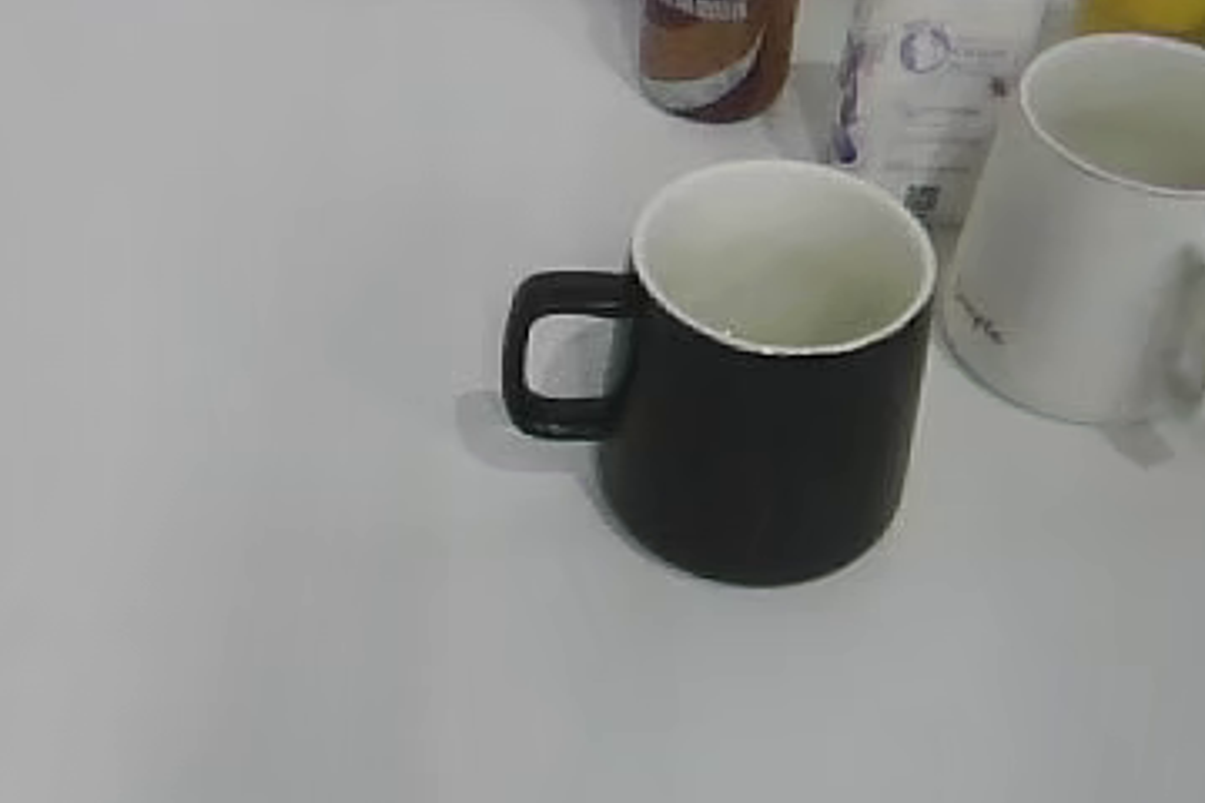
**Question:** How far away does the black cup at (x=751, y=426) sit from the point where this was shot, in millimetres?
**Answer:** 412 millimetres

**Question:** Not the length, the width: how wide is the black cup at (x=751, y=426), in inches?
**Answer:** 4.3 inches

